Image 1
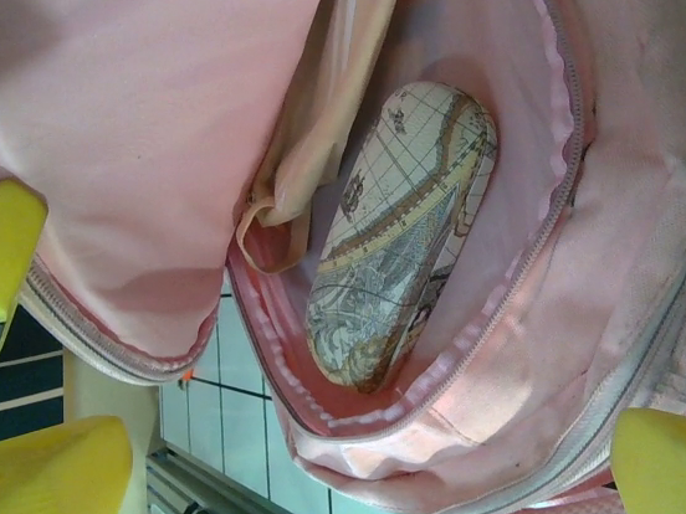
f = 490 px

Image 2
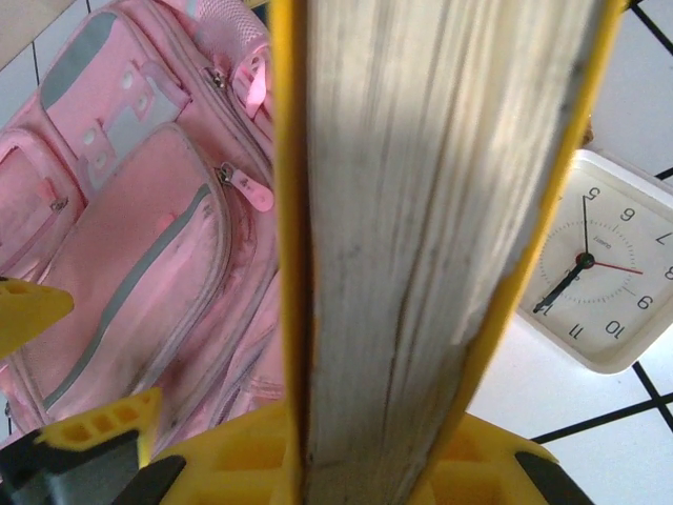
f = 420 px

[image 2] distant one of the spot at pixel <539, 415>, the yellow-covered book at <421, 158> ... The spot at pixel <539, 415>
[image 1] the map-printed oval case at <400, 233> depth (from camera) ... 21.5 cm
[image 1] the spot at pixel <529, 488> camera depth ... 17.2 cm
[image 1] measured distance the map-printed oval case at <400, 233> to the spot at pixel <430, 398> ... 7.0 cm
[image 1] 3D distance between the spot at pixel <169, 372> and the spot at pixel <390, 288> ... 11.3 cm
